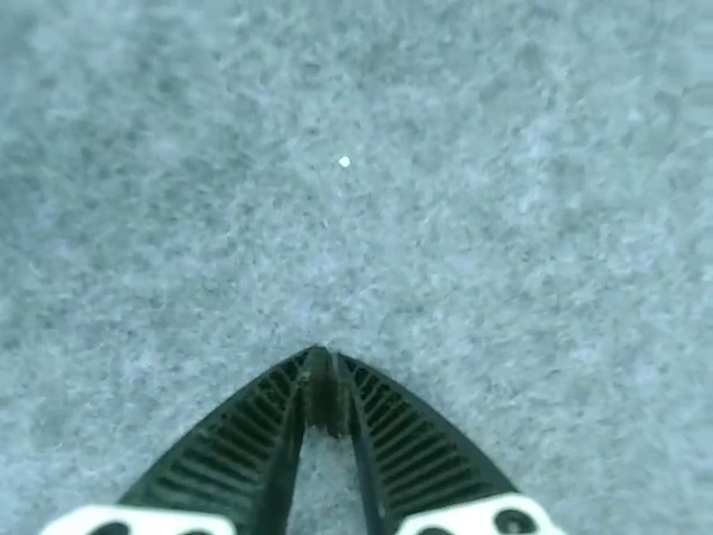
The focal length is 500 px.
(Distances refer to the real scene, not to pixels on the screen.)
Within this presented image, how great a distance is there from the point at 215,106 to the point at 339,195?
39 millimetres

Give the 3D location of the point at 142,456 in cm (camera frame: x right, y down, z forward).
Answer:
(-6.2, 5.1, 13.6)

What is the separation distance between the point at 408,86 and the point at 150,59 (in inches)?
2.63

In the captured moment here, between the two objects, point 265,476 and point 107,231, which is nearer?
point 265,476

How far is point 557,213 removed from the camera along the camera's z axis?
0.134 meters

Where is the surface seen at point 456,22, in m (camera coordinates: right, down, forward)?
(0.021, -0.062, 0.129)

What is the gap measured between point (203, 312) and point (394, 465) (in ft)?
0.237

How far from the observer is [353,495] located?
0.436ft

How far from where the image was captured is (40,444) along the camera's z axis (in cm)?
13.7

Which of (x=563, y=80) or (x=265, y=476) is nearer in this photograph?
(x=265, y=476)

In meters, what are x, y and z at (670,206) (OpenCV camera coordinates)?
(0.079, -0.016, 0.133)

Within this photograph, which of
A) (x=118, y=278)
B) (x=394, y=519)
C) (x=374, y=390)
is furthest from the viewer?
(x=118, y=278)

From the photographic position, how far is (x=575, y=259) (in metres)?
0.135

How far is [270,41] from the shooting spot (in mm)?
130

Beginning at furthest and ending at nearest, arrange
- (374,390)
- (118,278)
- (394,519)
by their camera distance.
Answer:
(118,278), (374,390), (394,519)

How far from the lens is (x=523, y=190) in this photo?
13.4 cm

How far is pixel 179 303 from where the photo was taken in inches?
5.34

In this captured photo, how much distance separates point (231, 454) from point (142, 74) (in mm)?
99

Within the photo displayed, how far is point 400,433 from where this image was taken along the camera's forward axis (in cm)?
9.5

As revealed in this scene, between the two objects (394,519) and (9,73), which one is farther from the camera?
(9,73)

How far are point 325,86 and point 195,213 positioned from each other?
0.048 m

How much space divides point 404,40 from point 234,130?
0.164 feet

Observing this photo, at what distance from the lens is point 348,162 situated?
134mm
